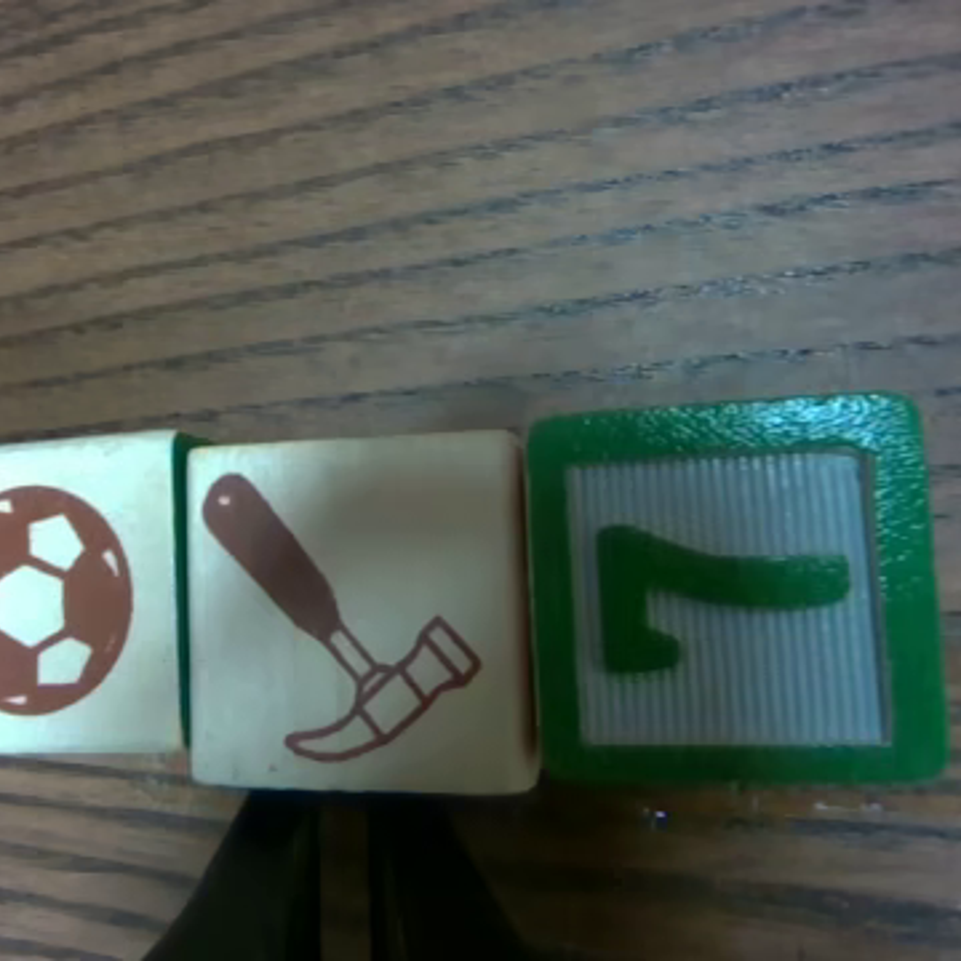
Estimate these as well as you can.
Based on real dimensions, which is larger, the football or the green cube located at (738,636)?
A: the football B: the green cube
B
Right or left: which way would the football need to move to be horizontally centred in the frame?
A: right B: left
A
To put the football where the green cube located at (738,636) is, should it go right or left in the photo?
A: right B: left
A
